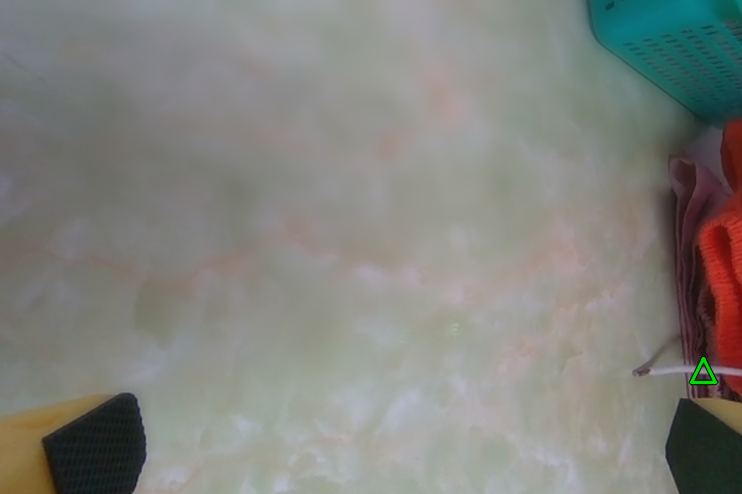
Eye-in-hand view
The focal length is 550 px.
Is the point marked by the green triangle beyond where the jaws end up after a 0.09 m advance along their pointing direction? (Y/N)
Y
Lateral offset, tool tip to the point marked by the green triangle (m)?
0.217 to the right
